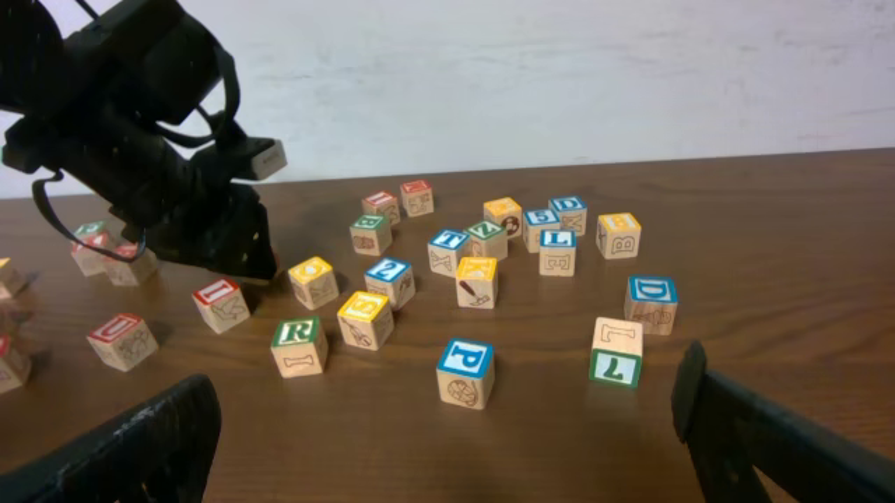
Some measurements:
Query: In a horizontally flipped copy of this photo, which side of the yellow-faced cube at pixel column 365, row 313 would the red-lettered cube at pixel column 122, row 341 be on: right or left?
[a] left
[b] right
Result: [b] right
Query: Of the green-faced cube at pixel column 299, row 348 and the red-lettered cube at pixel column 122, row 341, how many sit further right in the photo than the red-lettered cube at pixel column 122, row 341: one or none?
[a] one
[b] none
Result: [a] one
Query: If someone accidentally deleted half the image and the green-faced cube at pixel column 299, row 348 vanished, which half went, left or right?
[a] right
[b] left
Result: [b] left
